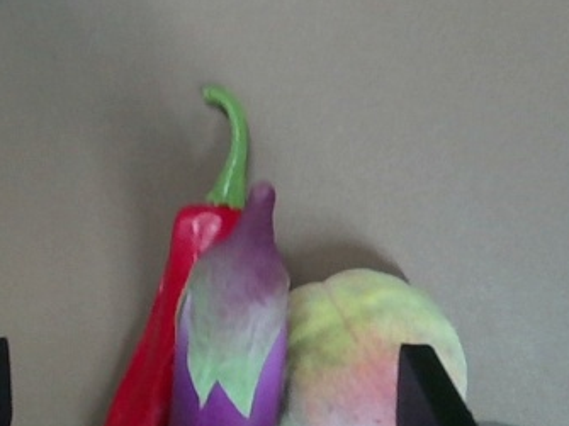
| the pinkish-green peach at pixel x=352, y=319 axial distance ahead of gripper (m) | 0.056 |
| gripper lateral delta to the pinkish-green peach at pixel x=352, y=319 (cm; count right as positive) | 4.6 |
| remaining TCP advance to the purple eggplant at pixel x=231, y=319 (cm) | 2.5 |
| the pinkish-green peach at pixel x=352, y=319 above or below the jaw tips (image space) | above |
